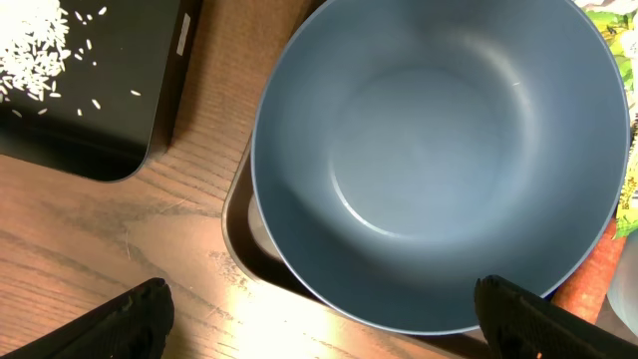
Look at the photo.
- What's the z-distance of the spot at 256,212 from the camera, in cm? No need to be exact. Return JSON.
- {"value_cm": 22}
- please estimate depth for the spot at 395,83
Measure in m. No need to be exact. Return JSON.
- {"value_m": 0.21}
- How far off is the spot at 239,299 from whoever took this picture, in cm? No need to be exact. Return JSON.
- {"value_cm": 24}
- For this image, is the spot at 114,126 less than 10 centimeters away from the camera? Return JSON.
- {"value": false}
